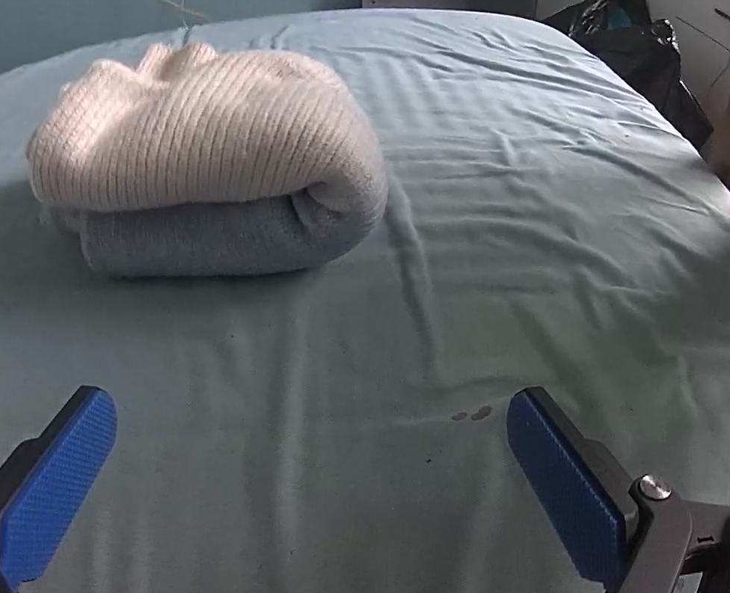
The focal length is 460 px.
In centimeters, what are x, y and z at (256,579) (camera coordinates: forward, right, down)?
(21.8, -5.5, 15.9)

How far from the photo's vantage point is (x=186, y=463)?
0.258m

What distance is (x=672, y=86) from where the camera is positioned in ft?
2.419

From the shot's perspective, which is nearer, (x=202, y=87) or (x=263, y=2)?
(x=202, y=87)

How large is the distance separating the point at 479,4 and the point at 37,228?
1.808 m

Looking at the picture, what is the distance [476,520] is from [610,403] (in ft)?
0.428

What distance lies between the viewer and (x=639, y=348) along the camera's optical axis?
12.71 inches

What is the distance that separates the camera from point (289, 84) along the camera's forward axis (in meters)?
0.283

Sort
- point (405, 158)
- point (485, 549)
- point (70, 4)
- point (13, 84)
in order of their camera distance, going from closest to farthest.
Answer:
point (485, 549) < point (405, 158) < point (13, 84) < point (70, 4)

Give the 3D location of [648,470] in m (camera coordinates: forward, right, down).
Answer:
(0.261, 0.198, 0.122)

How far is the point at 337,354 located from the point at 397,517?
118 mm

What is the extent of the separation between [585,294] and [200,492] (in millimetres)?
322

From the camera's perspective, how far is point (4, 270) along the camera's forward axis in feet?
1.117

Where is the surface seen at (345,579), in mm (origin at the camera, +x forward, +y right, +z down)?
(223, -7, 157)

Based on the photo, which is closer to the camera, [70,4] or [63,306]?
[63,306]

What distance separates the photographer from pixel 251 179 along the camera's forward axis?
28.6cm

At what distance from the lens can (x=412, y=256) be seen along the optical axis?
376 millimetres

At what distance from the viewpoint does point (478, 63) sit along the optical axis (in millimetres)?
644

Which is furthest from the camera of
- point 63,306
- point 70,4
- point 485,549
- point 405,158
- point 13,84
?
point 70,4

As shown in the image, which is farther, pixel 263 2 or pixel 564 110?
pixel 263 2

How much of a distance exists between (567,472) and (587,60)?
2.797ft

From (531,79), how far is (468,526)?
2.051 feet

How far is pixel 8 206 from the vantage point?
1.315 ft
